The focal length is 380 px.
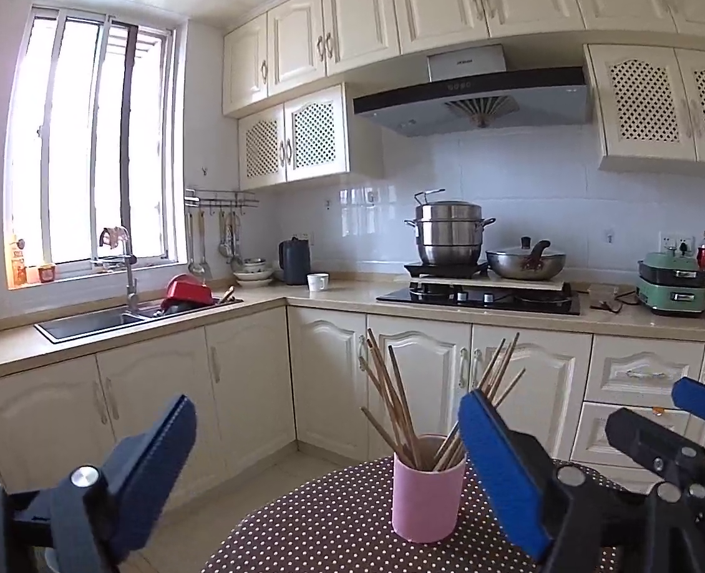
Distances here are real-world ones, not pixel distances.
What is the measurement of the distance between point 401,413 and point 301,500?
0.637 ft

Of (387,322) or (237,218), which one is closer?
(387,322)

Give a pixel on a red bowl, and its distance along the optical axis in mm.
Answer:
(187, 288), 1478 mm

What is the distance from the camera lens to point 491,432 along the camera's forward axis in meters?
0.104

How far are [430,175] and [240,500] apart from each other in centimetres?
172.1

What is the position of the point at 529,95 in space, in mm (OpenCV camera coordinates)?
(639, -674, 1141)

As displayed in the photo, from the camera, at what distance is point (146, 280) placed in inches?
65.19

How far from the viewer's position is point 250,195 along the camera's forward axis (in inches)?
85.59

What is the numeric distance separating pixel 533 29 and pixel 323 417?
1.806m

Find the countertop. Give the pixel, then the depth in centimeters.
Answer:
(10, 346), 83.7 centimeters

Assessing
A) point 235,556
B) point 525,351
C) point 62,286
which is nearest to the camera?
point 235,556

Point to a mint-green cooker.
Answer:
(674, 283)

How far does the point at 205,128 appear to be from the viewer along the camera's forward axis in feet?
6.164

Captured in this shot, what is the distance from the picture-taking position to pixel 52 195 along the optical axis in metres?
1.289

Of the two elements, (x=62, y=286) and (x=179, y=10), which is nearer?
(x=62, y=286)

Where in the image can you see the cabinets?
[148, 395]

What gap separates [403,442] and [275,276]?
1.834 meters

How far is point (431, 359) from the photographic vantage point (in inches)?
51.72

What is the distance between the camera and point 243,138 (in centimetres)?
206.0

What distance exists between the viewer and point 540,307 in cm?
119.4

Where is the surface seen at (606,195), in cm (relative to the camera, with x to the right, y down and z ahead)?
(110.9, -39.6, 137.3)
